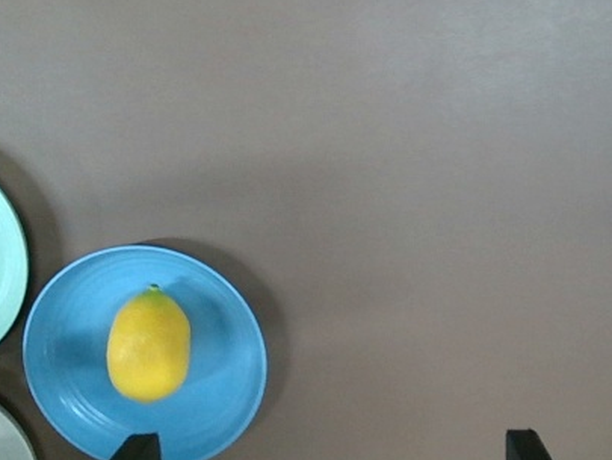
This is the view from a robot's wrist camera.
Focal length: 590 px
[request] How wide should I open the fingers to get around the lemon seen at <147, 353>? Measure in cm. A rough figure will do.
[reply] 6cm
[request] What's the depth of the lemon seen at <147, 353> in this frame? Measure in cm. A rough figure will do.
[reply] 43cm
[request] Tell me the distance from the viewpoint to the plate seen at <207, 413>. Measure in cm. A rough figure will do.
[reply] 50cm
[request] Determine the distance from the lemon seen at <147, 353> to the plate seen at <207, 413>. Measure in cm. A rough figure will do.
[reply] 10cm
